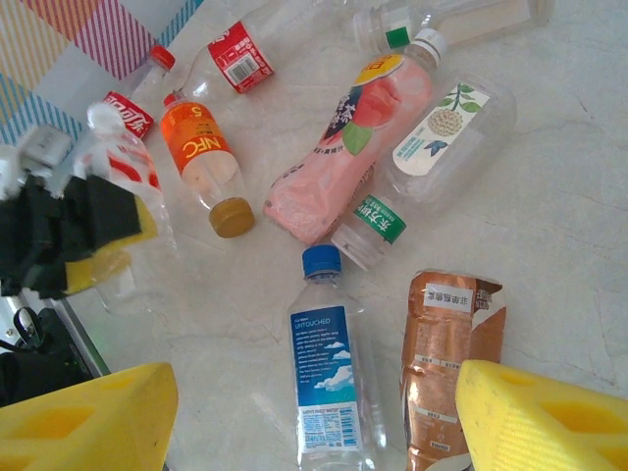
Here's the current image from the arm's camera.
In a sideways sweep starting at the far left edge of the camera view, does the gripper line up with the orange bottle located at <206, 162> after or before its current spot? Answer in JSON.
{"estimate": "before"}
To crop the orange bottle located at <206, 162> out of this picture while leaving the pink bottle located at <391, 92> in, which edge, left or right, should the crop come from? Answer in JSON.
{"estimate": "left"}
Would it be a mistake to say the blue-labelled bottle located at <340, 436> is farther from the camera than the orange bottle located at <206, 162>? Answer in JSON.
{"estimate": "yes"}
Trimming the picture strip by strip from its bottom, does the pink bottle located at <391, 92> survive longer than the blue-labelled bottle located at <340, 436>? Answer in JSON.
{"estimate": "yes"}
From the camera's view, if the gripper moved a little rightward, would the space between it and the pink bottle located at <391, 92> get smaller or larger? Answer in JSON.
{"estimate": "smaller"}
